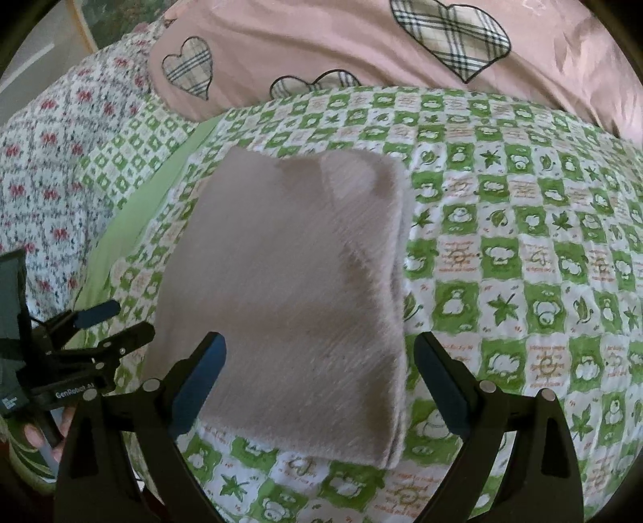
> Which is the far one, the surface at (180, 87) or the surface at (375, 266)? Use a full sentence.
Of the surface at (180, 87) and the surface at (375, 266), the one farther from the camera is the surface at (180, 87).
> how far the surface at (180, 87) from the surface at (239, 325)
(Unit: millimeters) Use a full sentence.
The segment joining the surface at (180, 87) and the surface at (239, 325) has a length of 701 mm.
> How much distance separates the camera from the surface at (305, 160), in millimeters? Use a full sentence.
The image puts the surface at (305, 160) at a depth of 244 mm.
